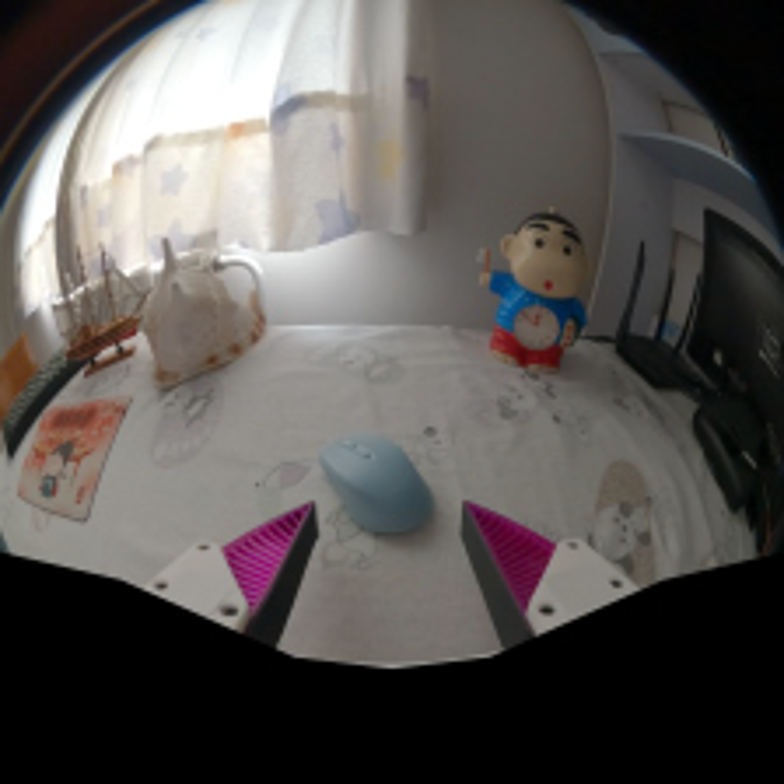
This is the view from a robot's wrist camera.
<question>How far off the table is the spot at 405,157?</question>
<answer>11.0 in</answer>
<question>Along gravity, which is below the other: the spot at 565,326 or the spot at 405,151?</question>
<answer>the spot at 565,326</answer>
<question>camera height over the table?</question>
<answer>8.4 in</answer>
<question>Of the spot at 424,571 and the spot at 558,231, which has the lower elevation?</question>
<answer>the spot at 424,571</answer>
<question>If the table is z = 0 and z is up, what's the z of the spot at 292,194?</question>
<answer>8.2 in</answer>
